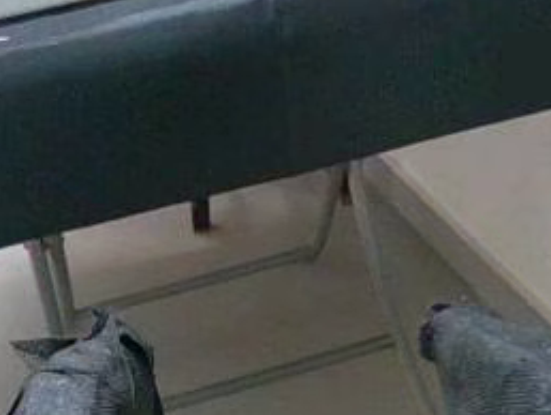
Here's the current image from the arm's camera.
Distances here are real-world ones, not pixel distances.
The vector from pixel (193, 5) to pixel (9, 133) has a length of 11.4cm.
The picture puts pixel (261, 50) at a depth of 45.4cm.
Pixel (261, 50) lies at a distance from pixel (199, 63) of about 3.3cm.
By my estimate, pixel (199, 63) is 44.8cm from the camera.
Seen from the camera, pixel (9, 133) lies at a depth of 43.7cm.
